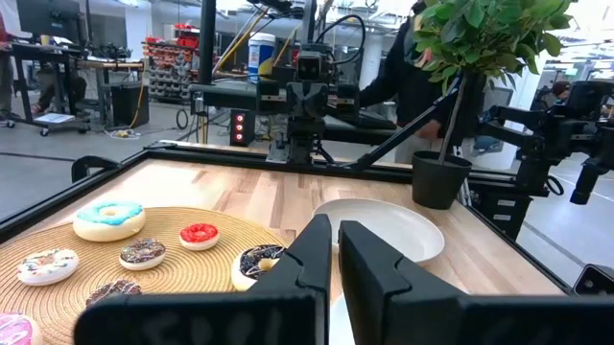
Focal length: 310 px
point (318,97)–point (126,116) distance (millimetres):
4360
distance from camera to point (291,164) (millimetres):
868
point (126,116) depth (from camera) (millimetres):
4199
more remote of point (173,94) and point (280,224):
point (173,94)
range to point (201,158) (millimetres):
871
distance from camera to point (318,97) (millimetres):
699
